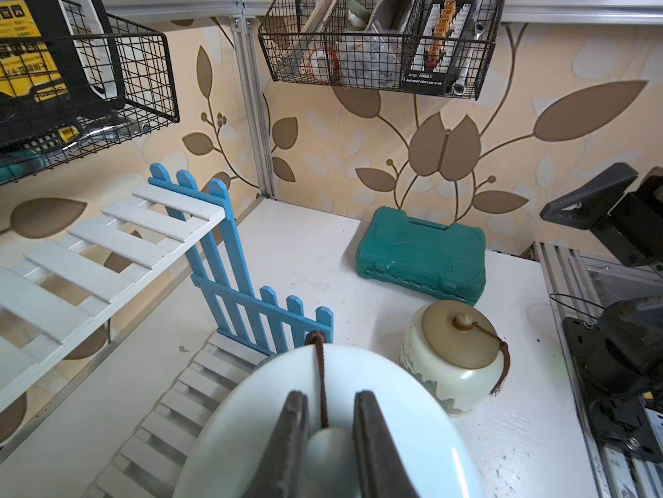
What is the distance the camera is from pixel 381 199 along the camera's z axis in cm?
75.4

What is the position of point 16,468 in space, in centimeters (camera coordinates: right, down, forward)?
(-39.2, 25.5, 34.6)

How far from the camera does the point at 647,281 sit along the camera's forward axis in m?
0.571

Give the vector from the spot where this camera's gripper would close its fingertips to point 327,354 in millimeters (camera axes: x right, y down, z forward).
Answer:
(-2, -9, 21)

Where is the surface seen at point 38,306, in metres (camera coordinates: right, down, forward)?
(-0.191, 0.035, 0.181)

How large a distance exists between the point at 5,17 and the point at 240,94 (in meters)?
0.522

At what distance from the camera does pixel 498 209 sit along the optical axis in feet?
2.148

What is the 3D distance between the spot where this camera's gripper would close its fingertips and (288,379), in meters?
0.022

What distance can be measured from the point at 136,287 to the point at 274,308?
6.45 inches

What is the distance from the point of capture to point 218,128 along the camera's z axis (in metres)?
0.631

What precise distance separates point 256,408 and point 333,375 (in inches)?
1.18

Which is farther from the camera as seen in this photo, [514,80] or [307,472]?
[514,80]

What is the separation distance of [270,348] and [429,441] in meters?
0.391

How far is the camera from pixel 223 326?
18.04 inches

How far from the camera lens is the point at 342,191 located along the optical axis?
2.564ft

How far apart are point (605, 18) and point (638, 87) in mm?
134

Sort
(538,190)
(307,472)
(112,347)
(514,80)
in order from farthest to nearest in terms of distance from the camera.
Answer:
(538,190), (514,80), (112,347), (307,472)

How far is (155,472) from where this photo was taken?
1.107ft

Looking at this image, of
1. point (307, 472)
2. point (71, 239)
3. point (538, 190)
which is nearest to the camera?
point (307, 472)

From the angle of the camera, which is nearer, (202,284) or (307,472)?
(307,472)

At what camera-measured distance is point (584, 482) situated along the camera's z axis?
34.0cm

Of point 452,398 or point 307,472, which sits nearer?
point 307,472

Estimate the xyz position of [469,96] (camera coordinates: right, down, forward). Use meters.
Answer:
(0.209, -0.218, 0.421)

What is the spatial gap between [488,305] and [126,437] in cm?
60.9

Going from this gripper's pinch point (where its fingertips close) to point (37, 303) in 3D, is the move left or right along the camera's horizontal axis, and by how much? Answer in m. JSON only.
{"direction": "left", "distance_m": 0.193}

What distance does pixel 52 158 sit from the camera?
24.0 centimetres

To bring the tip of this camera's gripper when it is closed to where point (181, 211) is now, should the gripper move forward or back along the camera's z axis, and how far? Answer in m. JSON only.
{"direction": "forward", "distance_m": 0.168}
